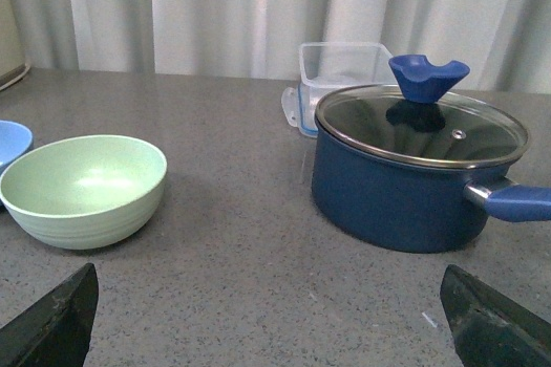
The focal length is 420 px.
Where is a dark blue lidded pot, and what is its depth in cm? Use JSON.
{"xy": [415, 170], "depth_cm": 30.5}
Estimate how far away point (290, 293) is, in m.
0.310
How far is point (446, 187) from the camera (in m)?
0.309
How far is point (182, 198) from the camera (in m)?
0.419
